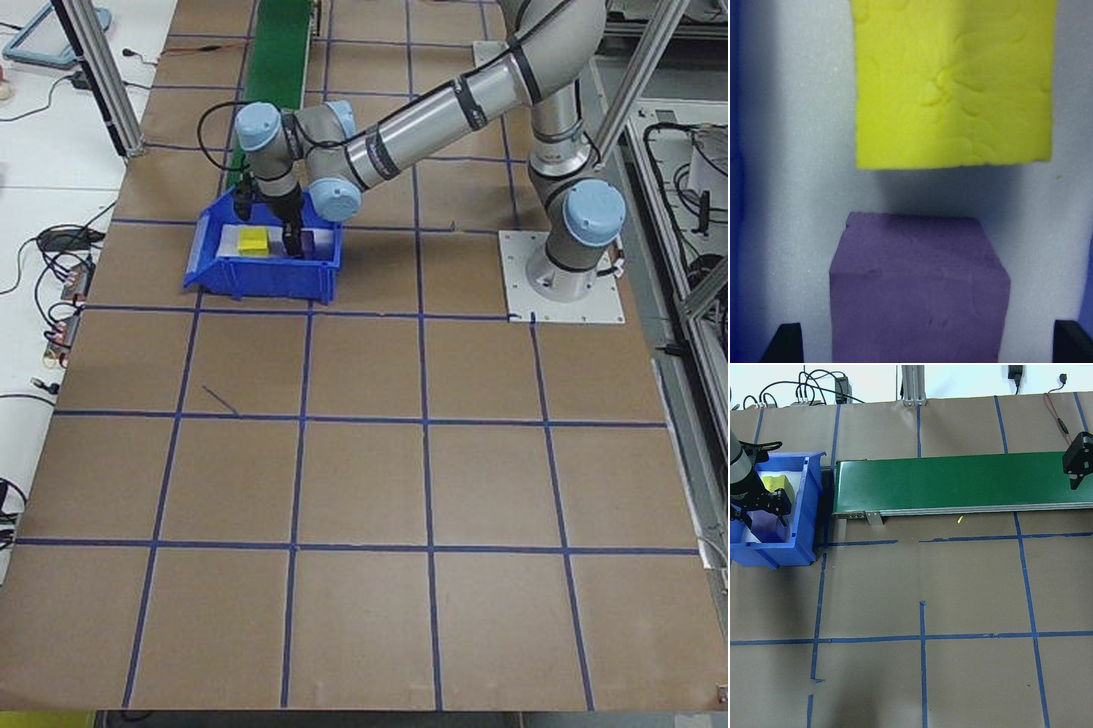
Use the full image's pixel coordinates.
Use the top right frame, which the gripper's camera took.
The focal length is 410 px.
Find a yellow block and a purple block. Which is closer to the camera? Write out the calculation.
Yellow block: pixel (952, 70), depth ≈ 11.9 cm
Purple block: pixel (917, 308), depth ≈ 14.2 cm
Comparison: 11.9 < 14.2
Closer to the camera: yellow block
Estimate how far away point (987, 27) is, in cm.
11.7
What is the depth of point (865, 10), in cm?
11.6
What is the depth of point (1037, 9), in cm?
11.6
